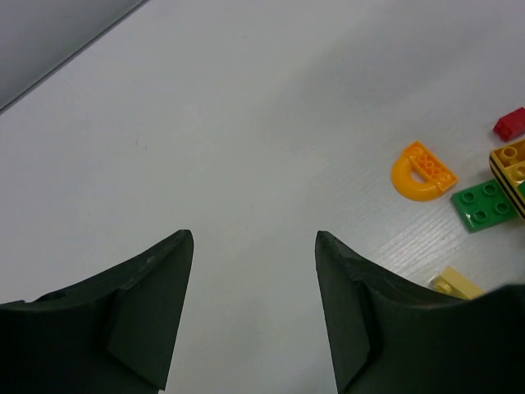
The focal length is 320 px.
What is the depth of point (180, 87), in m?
0.393
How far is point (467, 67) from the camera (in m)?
0.291
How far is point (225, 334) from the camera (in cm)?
27.5
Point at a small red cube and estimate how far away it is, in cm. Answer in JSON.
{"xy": [509, 127], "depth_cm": 25.0}
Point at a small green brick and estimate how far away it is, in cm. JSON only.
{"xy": [484, 207], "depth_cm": 24.1}
